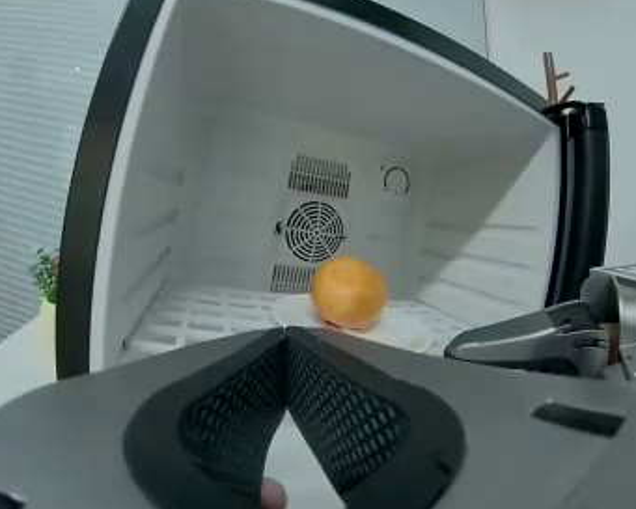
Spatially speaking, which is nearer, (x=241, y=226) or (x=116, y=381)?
(x=116, y=381)

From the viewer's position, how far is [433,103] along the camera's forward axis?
8.82 inches

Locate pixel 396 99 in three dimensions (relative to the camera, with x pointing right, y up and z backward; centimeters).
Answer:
(7.5, 13.8, -22.8)

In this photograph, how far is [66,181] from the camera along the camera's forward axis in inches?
18.72

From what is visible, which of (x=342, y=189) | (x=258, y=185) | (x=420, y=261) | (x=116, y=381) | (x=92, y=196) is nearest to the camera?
(x=116, y=381)

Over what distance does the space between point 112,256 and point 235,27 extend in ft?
0.53

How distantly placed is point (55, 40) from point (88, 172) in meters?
0.73

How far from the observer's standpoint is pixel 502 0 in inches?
30.95

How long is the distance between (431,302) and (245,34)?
1.291 feet

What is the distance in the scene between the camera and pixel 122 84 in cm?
10.5

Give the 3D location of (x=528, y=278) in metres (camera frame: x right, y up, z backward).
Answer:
(0.220, -0.035, -0.269)

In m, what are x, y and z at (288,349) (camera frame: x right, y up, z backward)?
(-0.011, -0.037, -0.110)

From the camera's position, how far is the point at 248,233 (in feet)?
1.15

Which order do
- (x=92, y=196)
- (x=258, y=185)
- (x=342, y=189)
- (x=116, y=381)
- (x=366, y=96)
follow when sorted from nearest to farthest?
(x=116, y=381) → (x=92, y=196) → (x=366, y=96) → (x=258, y=185) → (x=342, y=189)

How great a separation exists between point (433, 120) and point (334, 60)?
0.446 feet

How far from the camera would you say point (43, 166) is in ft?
1.47

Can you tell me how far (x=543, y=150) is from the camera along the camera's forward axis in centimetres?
24.7

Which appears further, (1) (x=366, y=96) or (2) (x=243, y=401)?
(1) (x=366, y=96)

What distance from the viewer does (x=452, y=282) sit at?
1.204ft

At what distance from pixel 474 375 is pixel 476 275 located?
295mm

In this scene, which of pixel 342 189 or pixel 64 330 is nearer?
pixel 64 330

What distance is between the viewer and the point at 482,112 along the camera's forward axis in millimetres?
225

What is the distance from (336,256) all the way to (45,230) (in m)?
0.65
